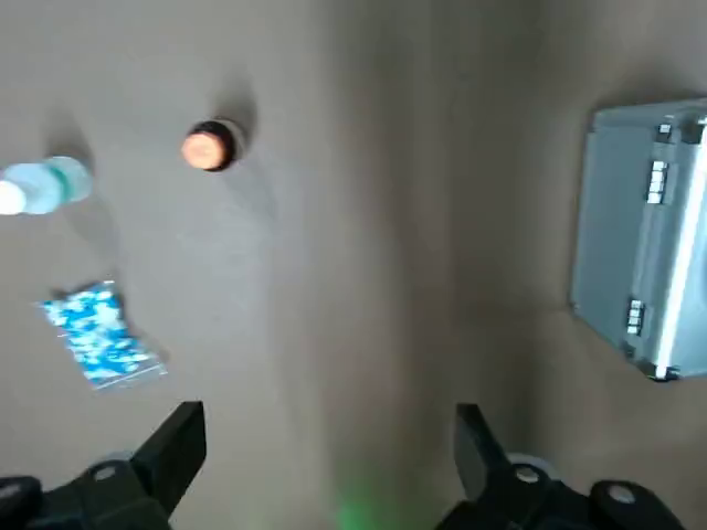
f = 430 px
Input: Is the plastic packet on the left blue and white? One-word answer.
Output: Yes
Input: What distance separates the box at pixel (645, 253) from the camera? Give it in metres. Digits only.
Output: 0.391
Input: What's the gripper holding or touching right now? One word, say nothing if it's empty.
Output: Nothing
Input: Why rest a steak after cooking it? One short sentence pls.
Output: Resting lets the juices settle so less runs out when you cut it.
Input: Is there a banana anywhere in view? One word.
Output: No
